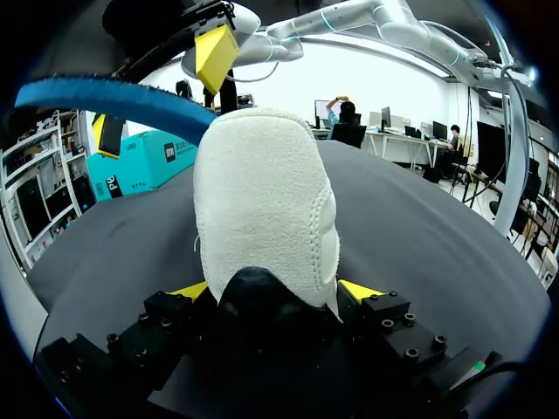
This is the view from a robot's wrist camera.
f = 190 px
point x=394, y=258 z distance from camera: 14.8 centimetres.
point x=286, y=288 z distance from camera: 7.0 centimetres.
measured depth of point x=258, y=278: 6.8 centimetres.
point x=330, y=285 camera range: 7.9 centimetres.
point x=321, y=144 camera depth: 82.0 centimetres.
